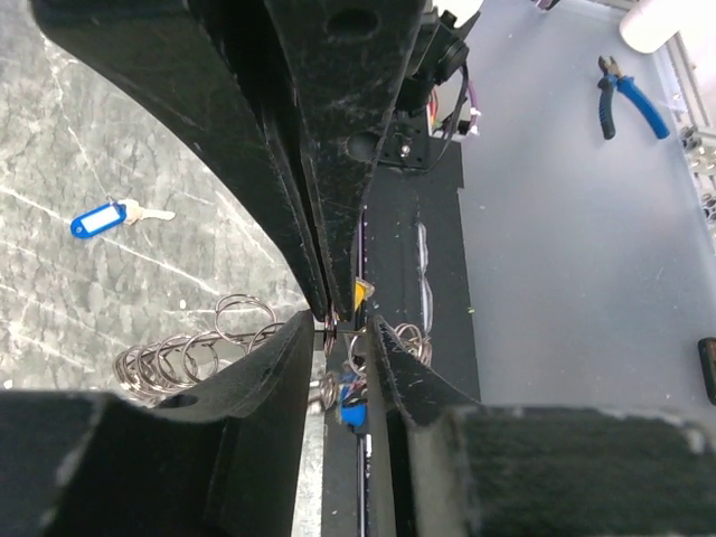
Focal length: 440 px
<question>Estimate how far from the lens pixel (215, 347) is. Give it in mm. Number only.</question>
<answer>391</answer>
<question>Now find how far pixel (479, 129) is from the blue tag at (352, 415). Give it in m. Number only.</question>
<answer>0.386</answer>
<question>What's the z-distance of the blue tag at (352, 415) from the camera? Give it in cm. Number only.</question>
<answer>39.7</answer>
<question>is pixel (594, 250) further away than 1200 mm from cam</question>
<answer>No.</answer>
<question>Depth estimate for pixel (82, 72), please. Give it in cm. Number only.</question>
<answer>45.2</answer>
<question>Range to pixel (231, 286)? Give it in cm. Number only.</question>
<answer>41.3</answer>
